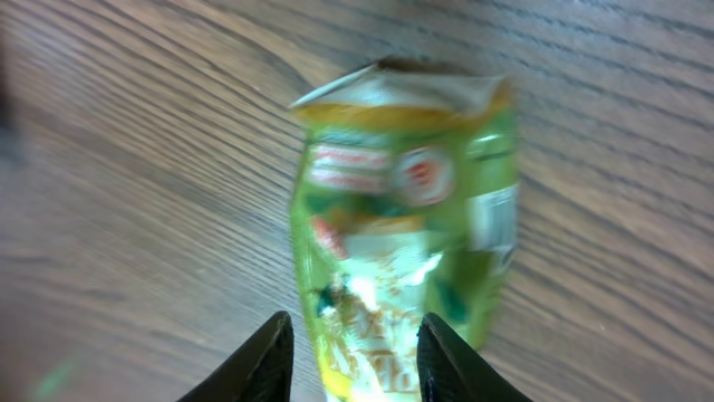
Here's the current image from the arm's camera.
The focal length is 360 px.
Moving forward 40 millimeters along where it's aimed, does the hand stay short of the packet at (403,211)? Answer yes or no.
no

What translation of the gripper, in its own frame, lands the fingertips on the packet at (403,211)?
15 millimeters to the right, 23 millimeters up, 26 millimeters forward

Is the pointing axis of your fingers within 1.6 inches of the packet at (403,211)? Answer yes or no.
yes

